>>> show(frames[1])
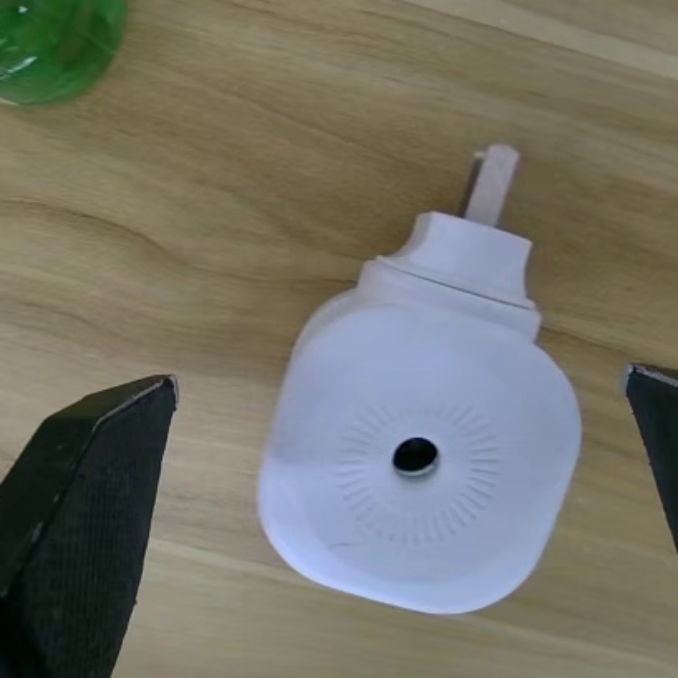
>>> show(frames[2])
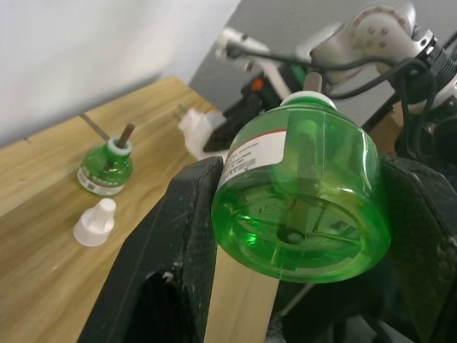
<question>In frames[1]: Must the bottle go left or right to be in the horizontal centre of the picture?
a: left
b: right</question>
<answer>b</answer>
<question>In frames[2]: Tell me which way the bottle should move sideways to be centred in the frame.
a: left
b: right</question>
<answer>a</answer>
